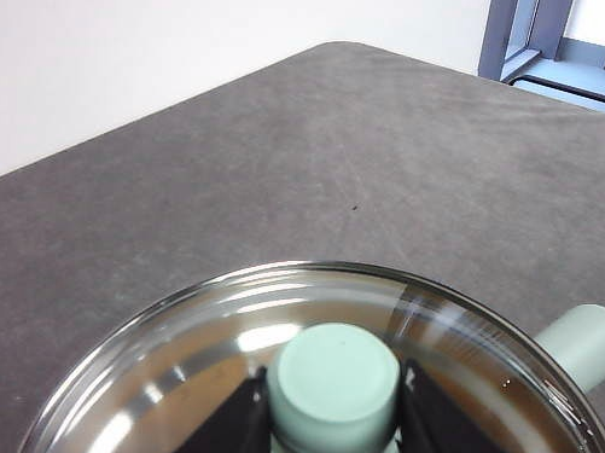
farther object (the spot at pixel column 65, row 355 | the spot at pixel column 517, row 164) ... The spot at pixel column 517, row 164
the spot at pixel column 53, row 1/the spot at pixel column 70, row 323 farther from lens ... The spot at pixel column 53, row 1
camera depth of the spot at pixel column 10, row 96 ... 0.52 m
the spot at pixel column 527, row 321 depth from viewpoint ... 0.39 m
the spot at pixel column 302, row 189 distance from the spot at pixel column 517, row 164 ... 0.23 m
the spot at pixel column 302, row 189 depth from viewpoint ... 0.53 m
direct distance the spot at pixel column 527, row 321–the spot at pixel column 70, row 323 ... 0.33 m
